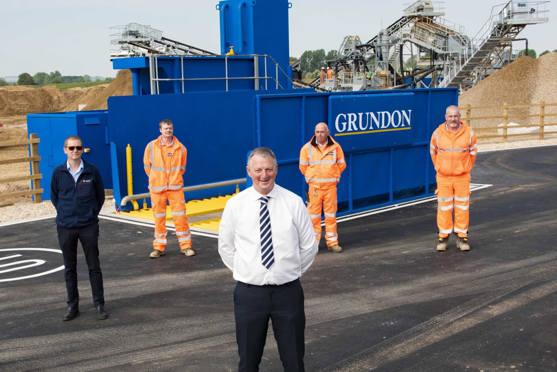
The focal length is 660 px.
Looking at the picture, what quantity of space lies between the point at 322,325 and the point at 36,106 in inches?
2115

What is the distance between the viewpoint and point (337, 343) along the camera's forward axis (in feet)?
20.8

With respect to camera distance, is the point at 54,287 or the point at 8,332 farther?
the point at 54,287

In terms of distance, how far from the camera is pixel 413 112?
1440 centimetres

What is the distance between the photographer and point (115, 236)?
11.3 meters

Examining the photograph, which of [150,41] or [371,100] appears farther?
[150,41]

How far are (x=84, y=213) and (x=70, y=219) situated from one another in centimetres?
15

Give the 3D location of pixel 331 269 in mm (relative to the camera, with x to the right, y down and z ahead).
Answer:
(727, 1143, 9126)

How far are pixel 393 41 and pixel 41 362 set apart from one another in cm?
5123

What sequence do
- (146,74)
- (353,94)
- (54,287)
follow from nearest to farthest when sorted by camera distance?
(54,287) → (353,94) → (146,74)

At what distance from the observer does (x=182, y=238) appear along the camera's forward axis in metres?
9.93

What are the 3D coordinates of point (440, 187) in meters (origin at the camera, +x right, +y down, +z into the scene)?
(2.43, 0.02, 10.06)

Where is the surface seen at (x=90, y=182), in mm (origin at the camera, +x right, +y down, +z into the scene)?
(-2027, -33, 6981)

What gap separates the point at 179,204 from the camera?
386 inches

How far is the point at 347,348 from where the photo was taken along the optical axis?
244 inches

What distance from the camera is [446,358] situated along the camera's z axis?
5.94 m

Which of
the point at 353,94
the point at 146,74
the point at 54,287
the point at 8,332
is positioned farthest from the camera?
the point at 146,74

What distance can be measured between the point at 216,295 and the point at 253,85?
35.7 feet

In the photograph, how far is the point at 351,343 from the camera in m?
6.34

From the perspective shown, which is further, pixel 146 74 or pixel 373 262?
pixel 146 74

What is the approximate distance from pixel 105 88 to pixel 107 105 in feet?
150

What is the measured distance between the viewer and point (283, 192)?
447 cm

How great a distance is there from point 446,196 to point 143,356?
5579 mm
